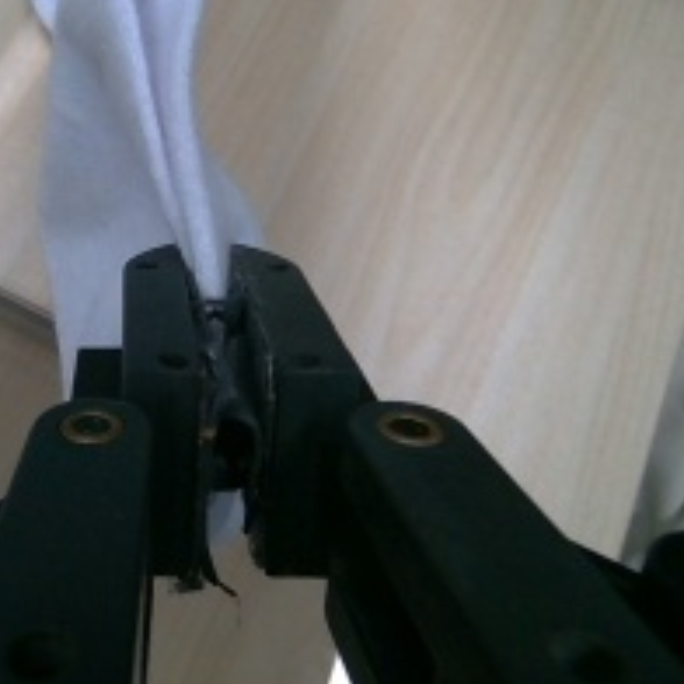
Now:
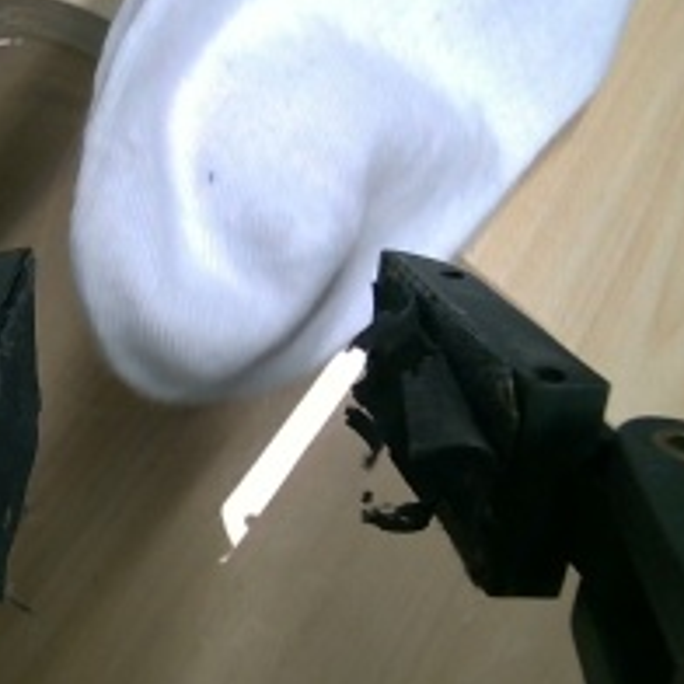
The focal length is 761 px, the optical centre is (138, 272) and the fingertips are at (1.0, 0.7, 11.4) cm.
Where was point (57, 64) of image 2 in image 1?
out of view
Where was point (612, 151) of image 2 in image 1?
[332, 210]
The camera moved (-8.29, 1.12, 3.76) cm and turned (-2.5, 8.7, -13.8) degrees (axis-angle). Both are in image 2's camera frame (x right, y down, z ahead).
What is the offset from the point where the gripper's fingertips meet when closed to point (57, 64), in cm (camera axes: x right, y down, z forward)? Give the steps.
In image 1: out of view, so can't triangulate
Depth by eye ≈ 14.6 cm
Right of the camera = (x - centre x) × depth / focal length = (57 - 138) × 14.6 / 761 = -1.6 cm
Down from the camera = (y - centre y) × depth / focal length = (64 - 272) × 14.6 / 761 = -4.0 cm
From the fingertips = (right, down, depth) - fingertips = (-1.6, -4.0, 14.6) - (1.0, 0.7, 11.4) = (-2.6, -4.7, 3.2) cm
Between the fingers? no
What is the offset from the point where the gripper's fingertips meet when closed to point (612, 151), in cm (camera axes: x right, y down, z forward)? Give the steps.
In image 1: (332, 210)
Lens distortion: small
Without the rotation = (332, 210) rotated by (2.5, -8.7, 13.8) degrees = (227, 212)
Disparity in x = 227 - 612 = -385 px
Pixels from centre = 227 - 138 = 89 px
Depth = (focal length × move right - pixels from centre × move ahead) / disparity = (761 × (-8.29) - 89 × 3.76) / (-385) = (-6308.69 - 334.64) / (-385) = -6643.33 / (-385) = 17.3 cm
Right of the camera = (x - centre x) × depth / focal length = (612 - 138) × 17.3 / 761 = 10.8 cm
Down from the camera = (y - centre y) × depth / focal length = (151 - 272) × 17.3 / 761 = -2.8 cm
From the fingertips = (right, down, depth) - fingertips = (10.8, -2.8, 17.3) - (1.0, 0.7, 11.4) = (9.8, -3.5, 5.9) cm
Between the fingers? no
